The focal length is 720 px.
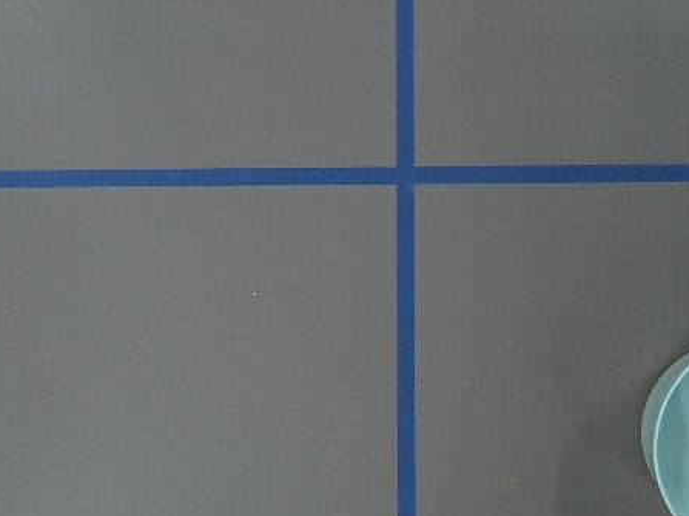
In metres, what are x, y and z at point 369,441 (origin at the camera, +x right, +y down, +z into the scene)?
(0.014, 0.105, 0.408)

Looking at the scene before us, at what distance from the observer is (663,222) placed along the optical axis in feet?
1.341

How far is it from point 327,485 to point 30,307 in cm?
20.1

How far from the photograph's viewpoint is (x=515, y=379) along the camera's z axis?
0.408 metres

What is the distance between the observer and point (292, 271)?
0.410 meters

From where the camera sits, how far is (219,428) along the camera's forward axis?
1.341 feet

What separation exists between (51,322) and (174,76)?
0.160 m

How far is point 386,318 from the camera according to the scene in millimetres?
409

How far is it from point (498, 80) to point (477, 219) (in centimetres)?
8.0

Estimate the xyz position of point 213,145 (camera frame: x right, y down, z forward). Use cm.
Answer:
(-7.6, -6.5, 41.2)

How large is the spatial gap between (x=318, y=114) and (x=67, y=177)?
0.493 ft

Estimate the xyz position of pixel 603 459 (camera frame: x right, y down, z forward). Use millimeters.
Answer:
(146, 114, 407)

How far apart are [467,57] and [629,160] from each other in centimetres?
10.9

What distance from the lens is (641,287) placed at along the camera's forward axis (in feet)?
1.340

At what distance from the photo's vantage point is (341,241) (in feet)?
1.346

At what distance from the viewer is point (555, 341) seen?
408 millimetres

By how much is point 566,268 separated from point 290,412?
0.177 meters

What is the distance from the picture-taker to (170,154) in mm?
412
